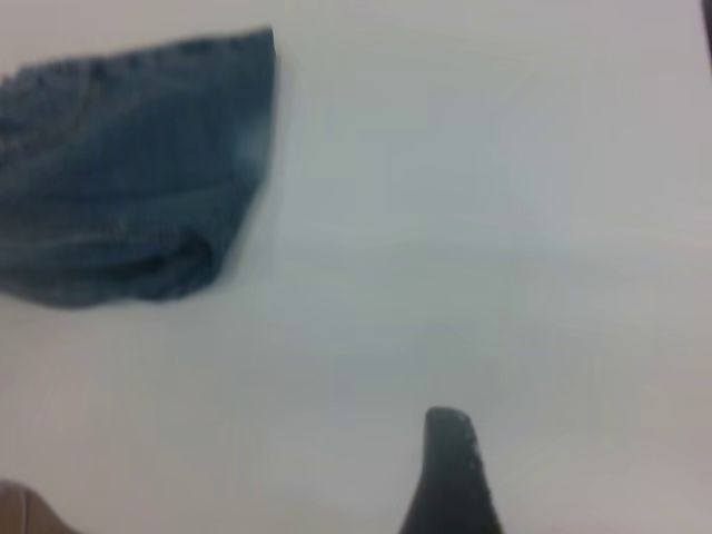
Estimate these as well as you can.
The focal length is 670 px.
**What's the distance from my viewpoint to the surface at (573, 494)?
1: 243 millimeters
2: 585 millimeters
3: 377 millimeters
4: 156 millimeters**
3

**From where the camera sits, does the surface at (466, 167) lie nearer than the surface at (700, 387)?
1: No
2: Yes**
1

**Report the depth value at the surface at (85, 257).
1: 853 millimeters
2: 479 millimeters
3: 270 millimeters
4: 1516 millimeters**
2

